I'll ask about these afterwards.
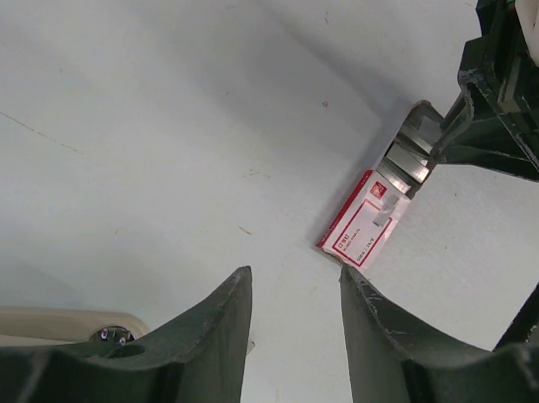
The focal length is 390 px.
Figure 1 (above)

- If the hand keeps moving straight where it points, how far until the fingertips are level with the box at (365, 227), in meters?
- That'd be 0.085 m.
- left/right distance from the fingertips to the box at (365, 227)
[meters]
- Looks like 0.044 m right.
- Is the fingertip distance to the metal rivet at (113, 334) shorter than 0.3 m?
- yes
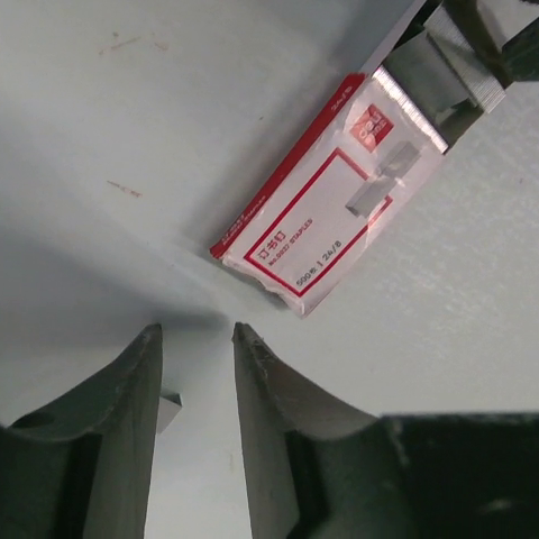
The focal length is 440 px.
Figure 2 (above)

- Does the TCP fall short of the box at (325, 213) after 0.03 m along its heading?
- no
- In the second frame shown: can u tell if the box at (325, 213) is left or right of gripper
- Right for the box at (325, 213).
